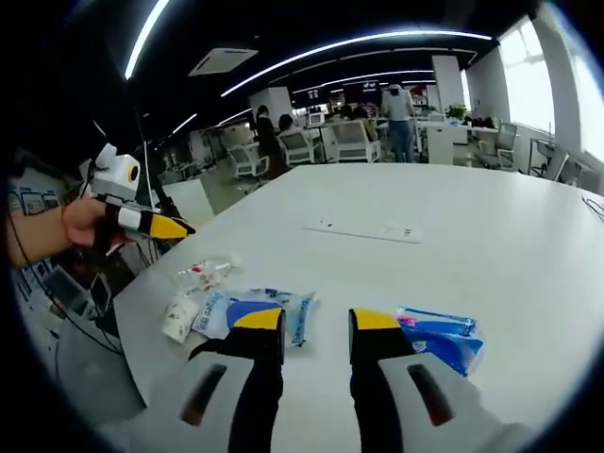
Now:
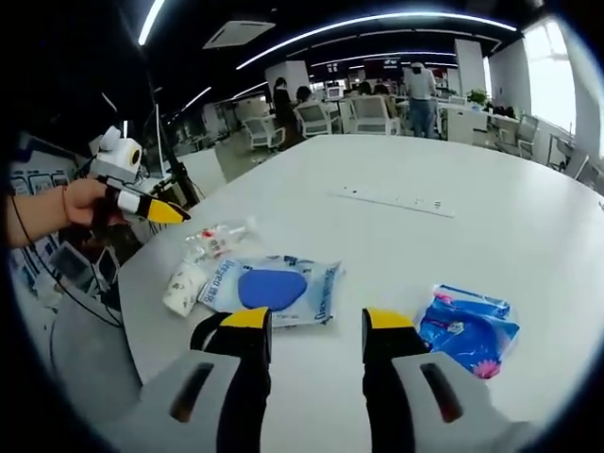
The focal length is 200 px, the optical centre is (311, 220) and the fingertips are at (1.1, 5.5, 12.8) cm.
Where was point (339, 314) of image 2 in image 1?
[314, 336]
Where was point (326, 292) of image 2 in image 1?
[301, 319]
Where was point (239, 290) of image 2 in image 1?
[227, 319]
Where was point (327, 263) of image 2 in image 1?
[303, 294]
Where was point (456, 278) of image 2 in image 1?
[421, 300]
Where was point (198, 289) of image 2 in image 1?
[192, 318]
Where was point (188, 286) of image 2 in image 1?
[182, 316]
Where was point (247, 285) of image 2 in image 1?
[234, 315]
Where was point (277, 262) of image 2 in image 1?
[260, 294]
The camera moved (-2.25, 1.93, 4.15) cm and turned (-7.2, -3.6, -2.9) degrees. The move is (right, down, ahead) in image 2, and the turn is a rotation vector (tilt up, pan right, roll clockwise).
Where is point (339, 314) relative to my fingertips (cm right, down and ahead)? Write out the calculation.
Same point in image 1: (314, 336)
Lens distortion: too large to triangulate
Estimated depth ≈ 22.8 cm
Right of the camera ≈ 3.4 cm
Down from the camera ≈ 11.7 cm
From the fingertips = (right, down, depth) - fingertips = (3.4, 11.7, 22.8) - (1.1, 5.5, 12.8) = (2.3, 6.2, 10.0) cm
Between the fingers? no
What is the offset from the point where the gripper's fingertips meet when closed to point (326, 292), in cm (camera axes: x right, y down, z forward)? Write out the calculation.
Same point in image 1: (301, 319)
Lens distortion: too large to triangulate
Estimated depth ≈ 23.7 cm
Right of the camera ≈ 1.8 cm
Down from the camera ≈ 8.9 cm
From the fingertips = (right, down, depth) - fingertips = (1.8, 8.9, 23.7) - (1.1, 5.5, 12.8) = (0.7, 3.4, 10.9) cm
Between the fingers? no
